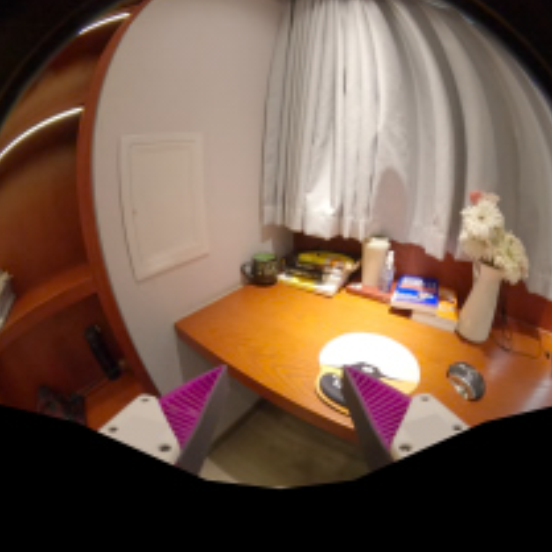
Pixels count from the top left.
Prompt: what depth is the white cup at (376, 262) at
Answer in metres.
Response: roughly 0.686 m

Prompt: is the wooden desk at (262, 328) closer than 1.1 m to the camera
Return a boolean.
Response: true

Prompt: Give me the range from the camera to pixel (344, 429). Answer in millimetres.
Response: roughly 320 mm

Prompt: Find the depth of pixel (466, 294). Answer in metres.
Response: roughly 0.614 m

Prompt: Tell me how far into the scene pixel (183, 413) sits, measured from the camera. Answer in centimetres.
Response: roughly 8.9 cm

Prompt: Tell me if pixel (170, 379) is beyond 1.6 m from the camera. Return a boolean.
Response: false

